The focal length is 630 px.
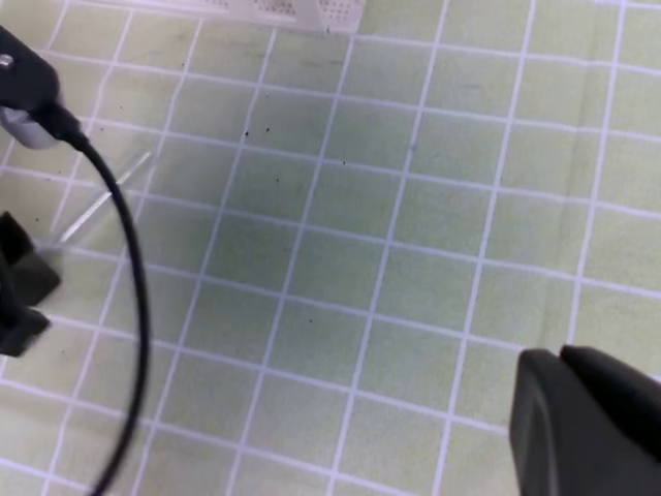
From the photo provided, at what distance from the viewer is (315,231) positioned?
1.085 ft

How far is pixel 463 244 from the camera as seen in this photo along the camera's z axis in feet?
1.037

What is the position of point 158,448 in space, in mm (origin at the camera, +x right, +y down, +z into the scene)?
(-80, 91, 316)

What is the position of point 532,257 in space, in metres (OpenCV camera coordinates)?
(0.104, -0.004, 0.309)

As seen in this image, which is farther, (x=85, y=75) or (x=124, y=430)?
(x=85, y=75)

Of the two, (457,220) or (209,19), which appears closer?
(457,220)

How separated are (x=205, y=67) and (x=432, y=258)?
0.173 metres

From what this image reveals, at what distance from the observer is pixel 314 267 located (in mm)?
326

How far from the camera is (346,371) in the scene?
310mm

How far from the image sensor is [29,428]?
1.078ft

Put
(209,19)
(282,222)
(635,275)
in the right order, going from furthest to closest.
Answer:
1. (209,19)
2. (282,222)
3. (635,275)

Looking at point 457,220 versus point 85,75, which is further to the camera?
point 85,75

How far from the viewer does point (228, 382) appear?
1.044ft

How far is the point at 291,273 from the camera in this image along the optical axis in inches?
12.88

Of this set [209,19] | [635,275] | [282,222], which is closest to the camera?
[635,275]

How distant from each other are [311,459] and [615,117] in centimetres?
22.7

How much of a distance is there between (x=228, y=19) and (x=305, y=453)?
0.815ft

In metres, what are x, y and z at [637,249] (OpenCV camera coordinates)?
(0.151, -0.008, 0.302)

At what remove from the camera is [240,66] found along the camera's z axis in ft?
1.190

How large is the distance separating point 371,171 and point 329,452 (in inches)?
5.71

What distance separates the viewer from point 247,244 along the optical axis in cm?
33.5

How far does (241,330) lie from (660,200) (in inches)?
8.49

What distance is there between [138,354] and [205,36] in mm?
188
